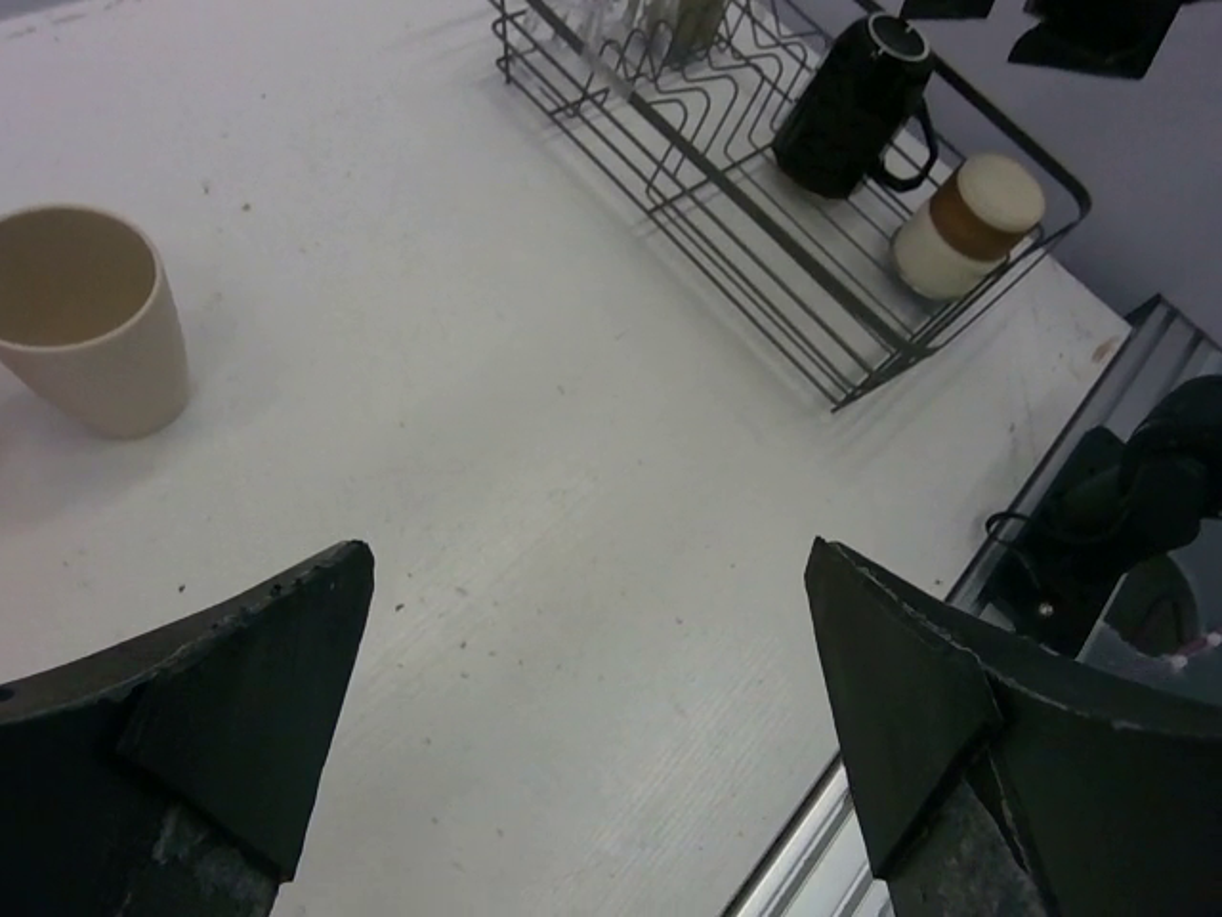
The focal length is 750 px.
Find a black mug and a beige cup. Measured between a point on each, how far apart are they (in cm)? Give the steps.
Black mug: at (863, 94), depth ≈ 51.0 cm
Beige cup: at (121, 373), depth ≈ 32.9 cm
Offset in the image plane ≈ 44.6 cm
Depth offset = 51.0 - 32.9 = 18.1 cm
Distance = sqrt(offset in the image plane^2 + depth offset^2) = sqrt(44.6^2 + 18.1^2) = 48.1 cm
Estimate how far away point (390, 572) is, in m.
0.399
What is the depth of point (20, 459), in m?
0.374
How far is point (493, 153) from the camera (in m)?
0.543
